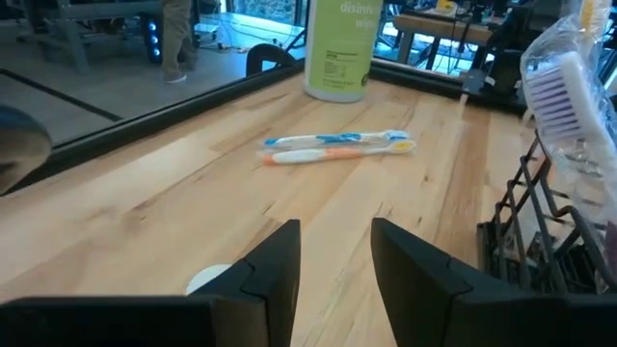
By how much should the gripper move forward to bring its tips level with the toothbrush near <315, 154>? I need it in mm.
239
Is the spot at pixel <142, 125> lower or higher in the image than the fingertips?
Higher
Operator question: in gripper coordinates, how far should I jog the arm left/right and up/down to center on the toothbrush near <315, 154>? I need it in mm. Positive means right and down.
(-5, 41)
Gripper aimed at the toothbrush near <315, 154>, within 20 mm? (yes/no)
No
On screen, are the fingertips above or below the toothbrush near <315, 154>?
Below
